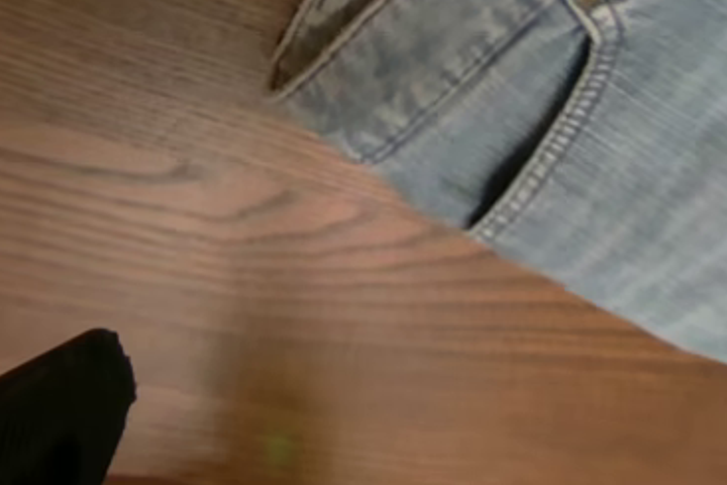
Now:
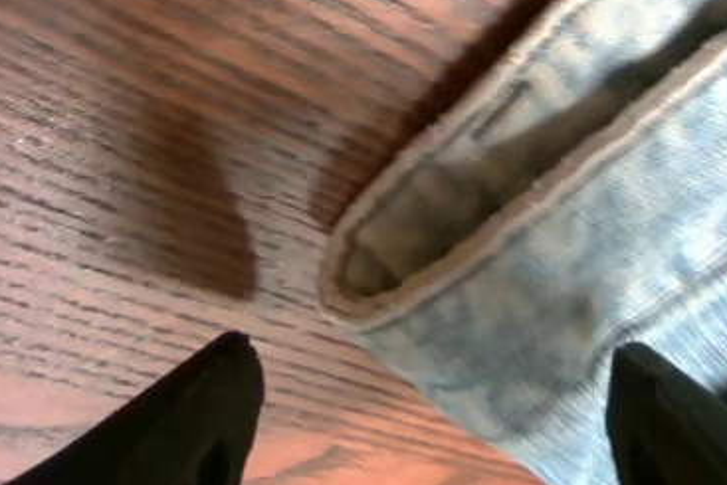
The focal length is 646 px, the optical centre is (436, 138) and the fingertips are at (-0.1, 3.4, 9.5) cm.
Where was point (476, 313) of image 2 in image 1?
[325, 91]
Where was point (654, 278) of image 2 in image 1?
[431, 81]
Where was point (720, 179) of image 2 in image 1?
[443, 24]
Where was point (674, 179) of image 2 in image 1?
[415, 26]
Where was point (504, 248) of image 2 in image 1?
[330, 59]
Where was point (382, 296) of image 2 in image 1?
[284, 86]
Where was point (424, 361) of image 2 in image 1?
[308, 116]
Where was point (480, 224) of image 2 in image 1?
[321, 51]
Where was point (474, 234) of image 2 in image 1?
[319, 55]
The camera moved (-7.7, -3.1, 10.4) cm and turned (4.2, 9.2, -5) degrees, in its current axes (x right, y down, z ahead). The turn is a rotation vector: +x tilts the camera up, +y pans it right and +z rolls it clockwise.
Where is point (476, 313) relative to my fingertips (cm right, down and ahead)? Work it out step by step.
In image 1: (325, 91)
Lens distortion: small
Corrected for the turn = (325, 91) rotated by (-4.2, -9.2, 5) degrees = (218, 123)
Parallax in x = 218 − 476 = -258 px
Pixels from centre = 218 − 436 = -218 px
Depth = (focal length × move right − pixels from centre × move ahead) ÷ parallax = (646 × (-7.7) − (-218) × 10.4) ÷ (-258) = (-4974.2 − (-2267.2)) ÷ (-258) = -2707 ÷ (-258) = 10.5 cm
Right of the camera = (x − centre x) × depth ÷ focal length = (476 − 436) × 10.5 ÷ 646 = 0.7 cm
Down from the camera = (y − centre y) × depth ÷ focal length = (313 − 138) × 10.5 ÷ 646 = 2.8 cm
Offset = (right, down, depth) − fingertips = (0.7, 2.8, 10.5) − (-0.1, 3.4, 9.5) = (0.8, -0.6, 1.0) cm
If I closed now, would that point be between the fingertips? maybe
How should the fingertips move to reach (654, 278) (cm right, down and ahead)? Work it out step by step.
In image 1: (431, 81)
Lens distortion: small
Corrected for the turn = (431, 81) rotated by (-4.2, -9.2, 5) degrees = (330, 123)
Parallax in x = 330 − 654 = -324 px
Pixels from centre = 330 − 436 = -106 px
Depth = (focal length × move right − pixels from centre × move ahead) ÷ parallax = (646 × (-7.7) − (-106) × 10.4) ÷ (-324) = (-4974.2 − (-1102.4)) ÷ (-324) = -3871.8 ÷ (-324) = 12.0 cm
Right of the camera = (x − centre x) × depth ÷ focal length = (654 − 436) × 12.0 ÷ 646 = 4.0 cm
Down from the camera = (y − centre y) × depth ÷ focal length = (278 − 138) × 12.0 ÷ 646 = 2.6 cm
Offset = (right, down, depth) − fingertips = (4.0, 2.6, 12.0) − (-0.1, 3.4, 9.5) = (4.1, -0.8, 2.5) cm
If I closed now, would that point be between the fingertips? no
